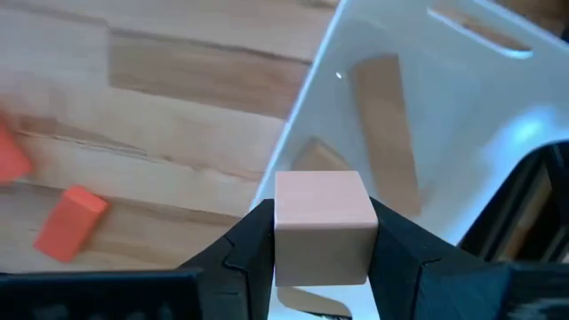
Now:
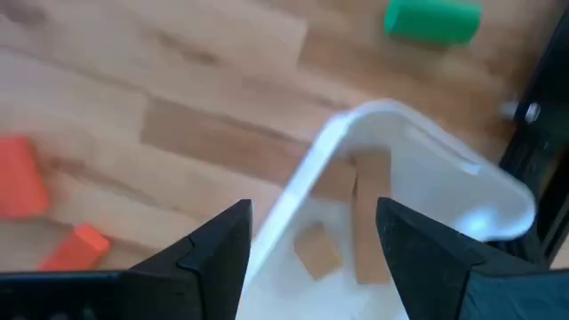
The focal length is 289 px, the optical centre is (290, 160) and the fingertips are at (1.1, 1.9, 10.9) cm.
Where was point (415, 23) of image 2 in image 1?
out of view
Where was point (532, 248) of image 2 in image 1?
out of view
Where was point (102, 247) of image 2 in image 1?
[99, 209]
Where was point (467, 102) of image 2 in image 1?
out of view
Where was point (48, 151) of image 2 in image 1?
[14, 112]
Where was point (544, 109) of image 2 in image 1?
out of view
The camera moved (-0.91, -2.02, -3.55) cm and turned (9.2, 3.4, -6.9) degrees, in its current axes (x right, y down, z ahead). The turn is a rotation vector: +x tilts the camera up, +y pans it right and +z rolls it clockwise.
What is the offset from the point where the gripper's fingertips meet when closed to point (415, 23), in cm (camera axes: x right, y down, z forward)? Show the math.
Match in image 1: out of view, so can't triangulate
Depth ~ 20.9 cm
Right of the camera ~ 9.2 cm
Down from the camera ~ -10.0 cm
Offset = (right, down, depth) - fingertips = (9.2, -10.0, 20.9) - (1.1, 1.9, 10.9) = (8.1, -11.9, 10.0) cm
Between the fingers? no
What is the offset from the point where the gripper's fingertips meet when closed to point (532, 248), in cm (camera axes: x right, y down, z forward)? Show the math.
Match in image 1: out of view, so can't triangulate
Depth ~ 22.0 cm
Right of the camera ~ 18.7 cm
Down from the camera ~ 6.8 cm
Offset = (right, down, depth) - fingertips = (18.7, 6.8, 22.0) - (1.1, 1.9, 10.9) = (17.6, 4.9, 11.1) cm
Between the fingers? no
